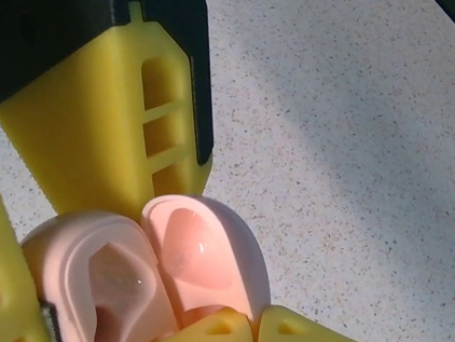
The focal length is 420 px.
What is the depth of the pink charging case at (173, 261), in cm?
7.4
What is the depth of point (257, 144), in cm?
42.7
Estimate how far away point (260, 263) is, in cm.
8.7
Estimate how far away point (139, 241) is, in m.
0.08
